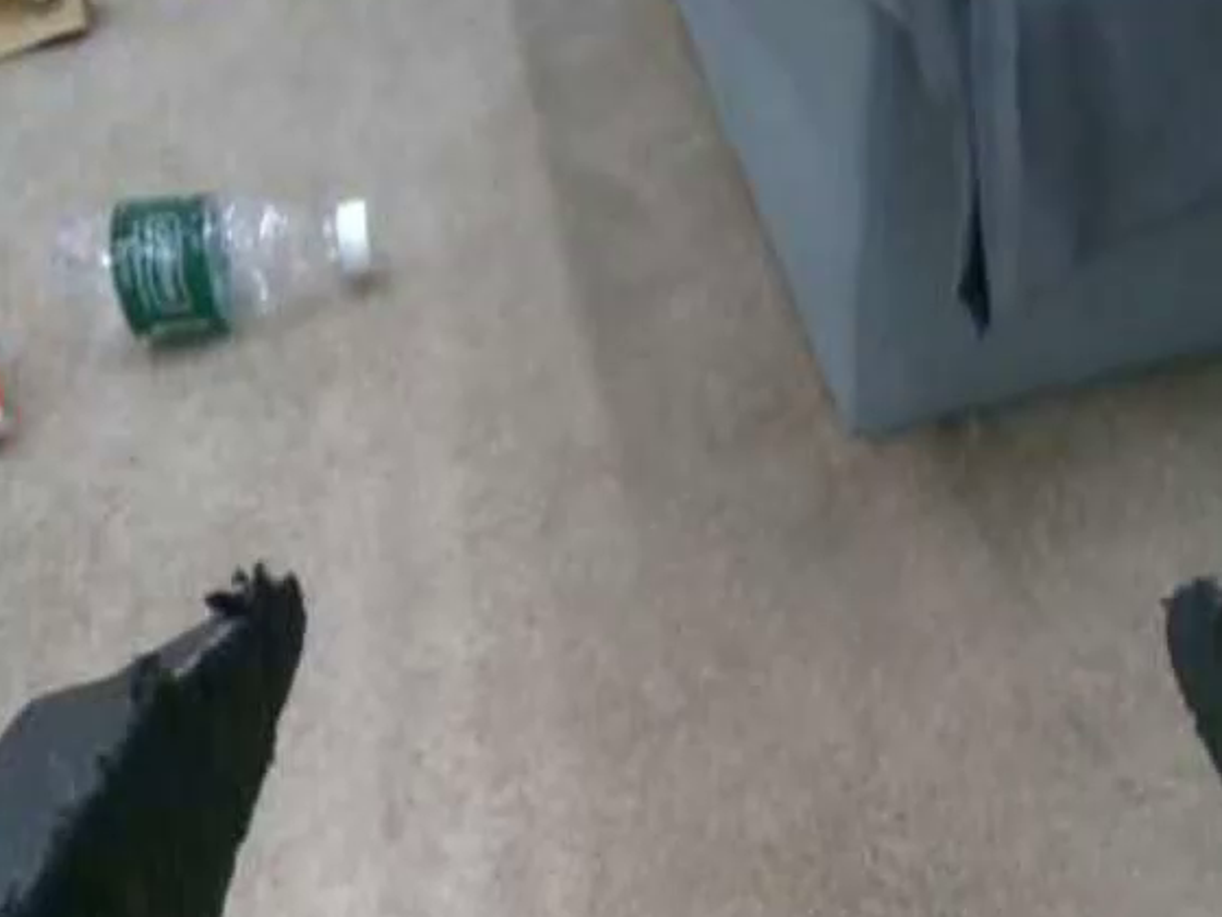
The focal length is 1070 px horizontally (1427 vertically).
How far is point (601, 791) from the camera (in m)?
0.458
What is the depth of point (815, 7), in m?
0.474
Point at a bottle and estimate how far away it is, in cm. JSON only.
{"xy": [195, 269], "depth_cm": 62.6}
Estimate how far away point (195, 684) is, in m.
0.088
